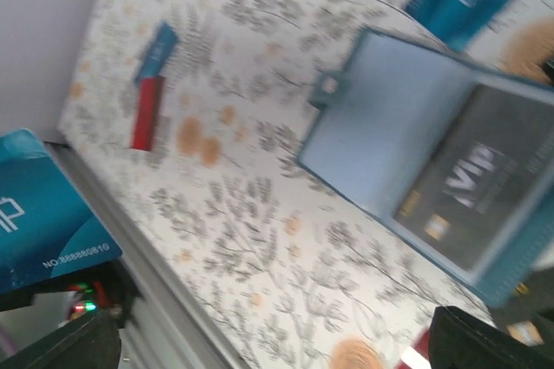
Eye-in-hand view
Roughly how long would you say the black Vip card seen at (510,135) is? Round it. Use a full sentence.
Along its longest axis, the black Vip card seen at (510,135) measures 8 cm.
The black Vip card seen at (510,135) is how far from the camera? Round it. Use a full sentence.
The distance from the camera to the black Vip card seen at (510,135) is 18 cm.
Grasp planning: width of the black Vip card seen at (510,135)? Round it. Use a full sentence.
The width across the black Vip card seen at (510,135) works out to 5 cm.
